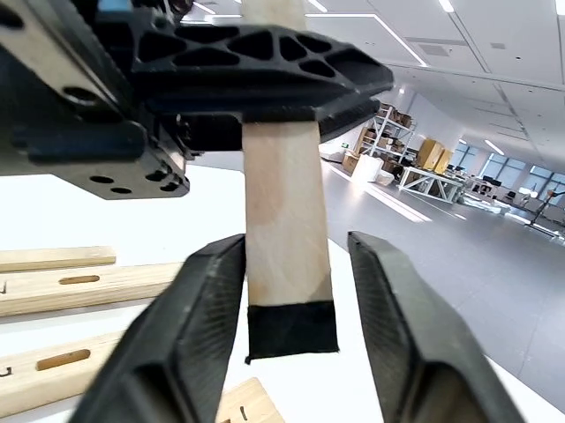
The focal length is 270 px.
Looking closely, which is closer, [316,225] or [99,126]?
[99,126]

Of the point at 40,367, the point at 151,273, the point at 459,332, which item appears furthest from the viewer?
the point at 151,273

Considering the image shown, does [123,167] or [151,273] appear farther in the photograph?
[151,273]

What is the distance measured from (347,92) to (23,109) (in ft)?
0.309

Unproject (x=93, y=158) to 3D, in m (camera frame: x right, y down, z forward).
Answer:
(-0.053, -0.018, 0.071)

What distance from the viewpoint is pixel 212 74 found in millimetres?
85

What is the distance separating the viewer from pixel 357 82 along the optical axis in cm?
10.1

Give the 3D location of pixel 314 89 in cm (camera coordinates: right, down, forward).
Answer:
(0.7, -4.7, 9.3)

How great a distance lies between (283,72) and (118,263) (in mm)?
323

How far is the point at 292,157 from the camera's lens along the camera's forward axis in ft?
0.314

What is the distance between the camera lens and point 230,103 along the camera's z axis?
0.291 feet

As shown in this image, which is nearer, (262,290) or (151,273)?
(262,290)

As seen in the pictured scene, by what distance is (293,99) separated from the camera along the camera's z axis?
0.091 m

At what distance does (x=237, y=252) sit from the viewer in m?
0.097

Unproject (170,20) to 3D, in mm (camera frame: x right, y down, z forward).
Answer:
(-43, -71, 93)

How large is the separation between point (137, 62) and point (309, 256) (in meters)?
0.083

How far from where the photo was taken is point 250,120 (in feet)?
0.308

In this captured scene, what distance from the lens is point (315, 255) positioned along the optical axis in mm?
98

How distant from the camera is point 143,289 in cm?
27.6

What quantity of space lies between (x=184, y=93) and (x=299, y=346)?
9.4 centimetres

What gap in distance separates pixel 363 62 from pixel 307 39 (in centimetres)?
2.4

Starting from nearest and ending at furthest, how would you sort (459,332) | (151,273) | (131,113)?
(459,332), (131,113), (151,273)
